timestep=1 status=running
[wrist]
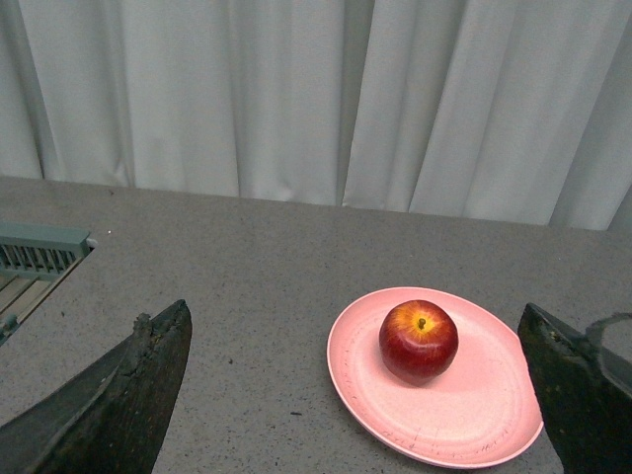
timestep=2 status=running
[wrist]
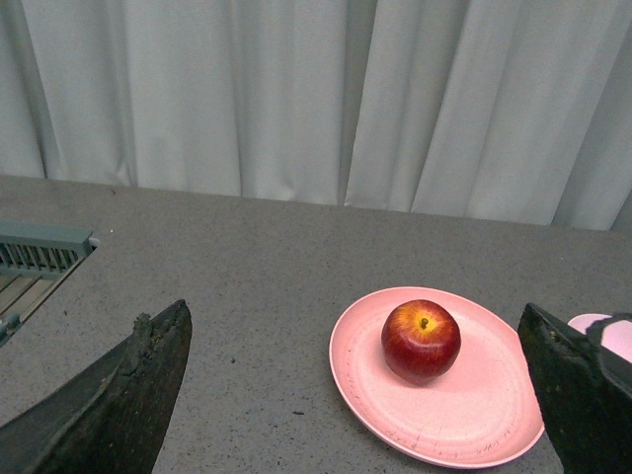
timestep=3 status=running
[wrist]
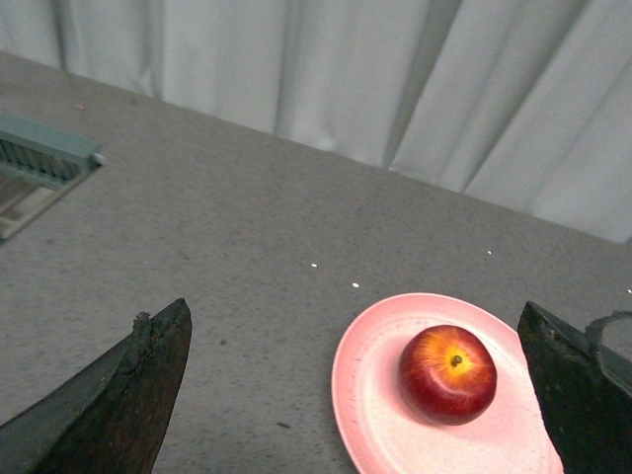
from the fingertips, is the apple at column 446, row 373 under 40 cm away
yes
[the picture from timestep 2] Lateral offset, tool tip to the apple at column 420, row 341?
right by 9.2 cm
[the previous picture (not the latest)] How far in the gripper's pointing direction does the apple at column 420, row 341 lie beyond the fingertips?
20.6 cm
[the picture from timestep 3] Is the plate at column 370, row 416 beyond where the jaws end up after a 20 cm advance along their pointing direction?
no
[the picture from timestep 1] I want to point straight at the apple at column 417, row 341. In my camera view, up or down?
down
